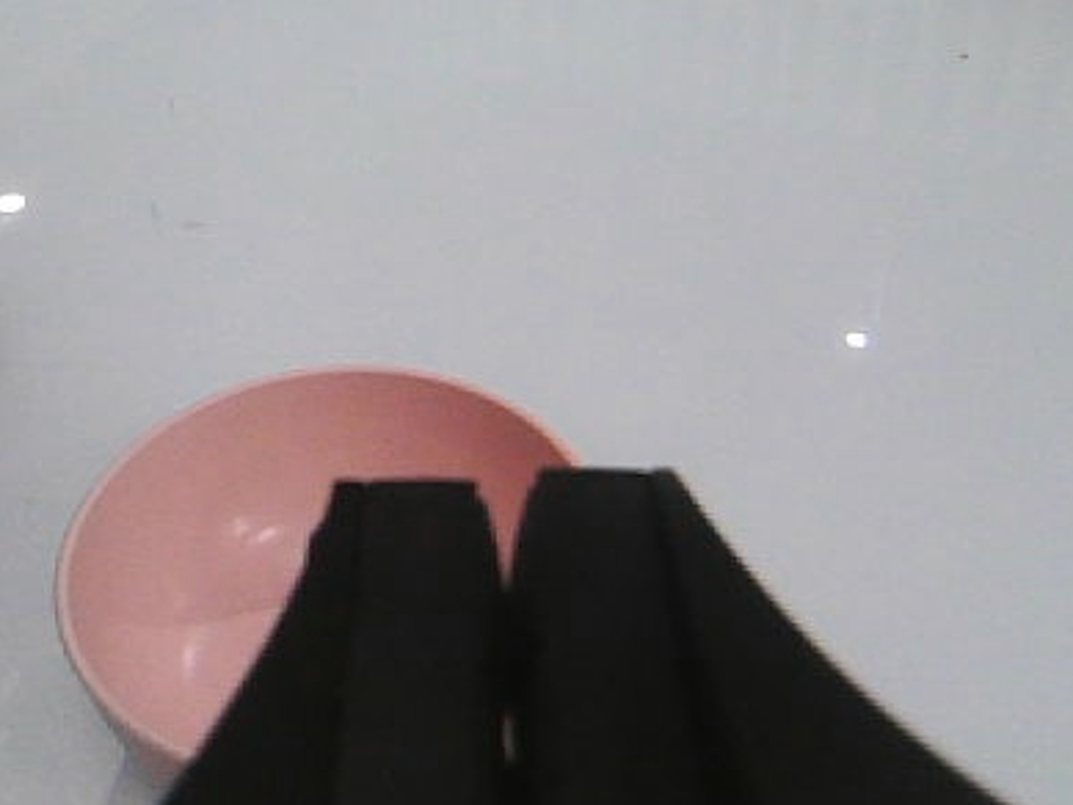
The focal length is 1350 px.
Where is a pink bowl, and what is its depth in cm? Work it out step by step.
Position in the image: (186, 544)
Opposite edges: (72, 659), (478, 392)
Size in pixels = √((478 − 72)² + (659 − 392)²) = 486 px
Real size ≈ 12.9 cm
Depth = focal length × real size / size in pixels = 1350 × 12.9 / 486 = 35.8 cm
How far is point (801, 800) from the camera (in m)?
0.073
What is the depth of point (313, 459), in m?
0.389
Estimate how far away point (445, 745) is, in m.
0.083
